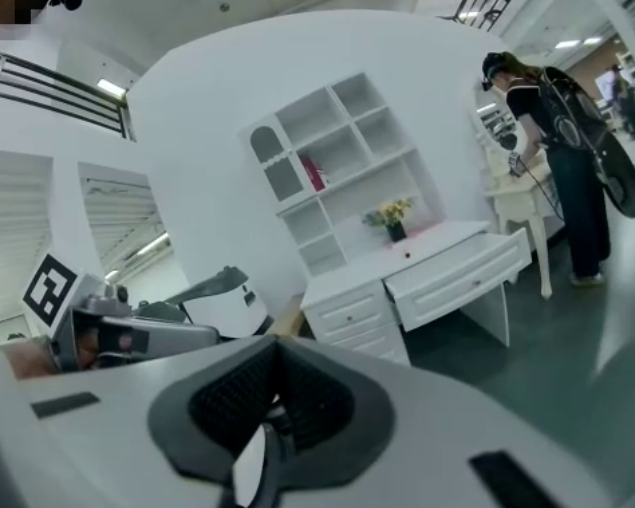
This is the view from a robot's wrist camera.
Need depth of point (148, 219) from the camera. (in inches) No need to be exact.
110 in

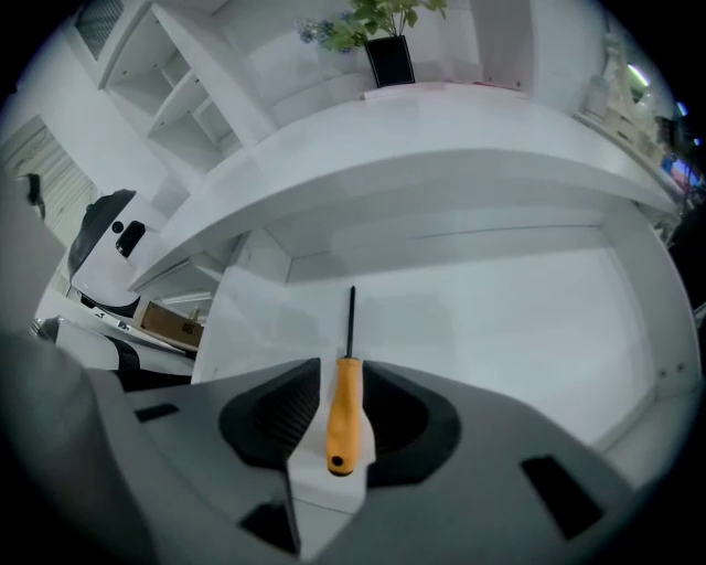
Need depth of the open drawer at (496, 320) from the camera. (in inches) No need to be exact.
5 in

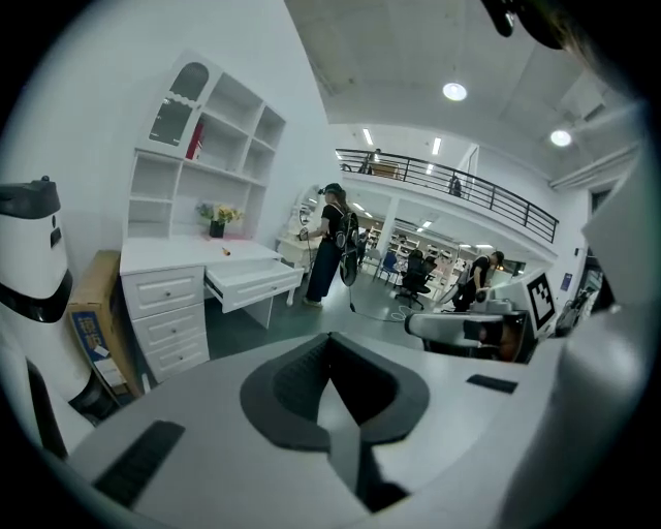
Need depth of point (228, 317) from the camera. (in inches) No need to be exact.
52 in

